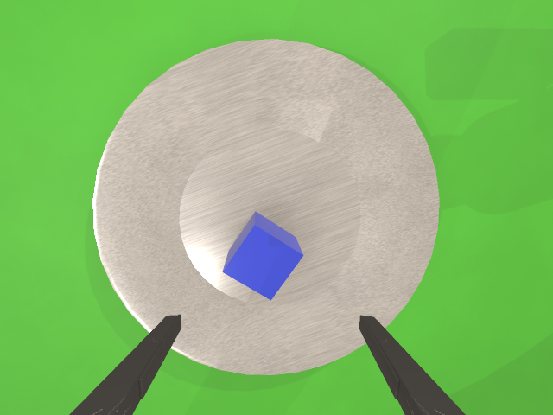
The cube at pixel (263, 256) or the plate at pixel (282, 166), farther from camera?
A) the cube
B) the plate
B) the plate
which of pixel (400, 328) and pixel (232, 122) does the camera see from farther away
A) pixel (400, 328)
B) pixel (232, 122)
A) pixel (400, 328)
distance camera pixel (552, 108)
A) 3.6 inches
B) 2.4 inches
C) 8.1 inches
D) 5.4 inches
C) 8.1 inches
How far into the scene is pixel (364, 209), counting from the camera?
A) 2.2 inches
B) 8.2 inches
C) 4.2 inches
B) 8.2 inches
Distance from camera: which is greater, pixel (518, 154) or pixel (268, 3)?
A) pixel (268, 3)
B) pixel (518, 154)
B) pixel (518, 154)
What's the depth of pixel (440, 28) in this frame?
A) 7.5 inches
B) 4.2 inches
A) 7.5 inches
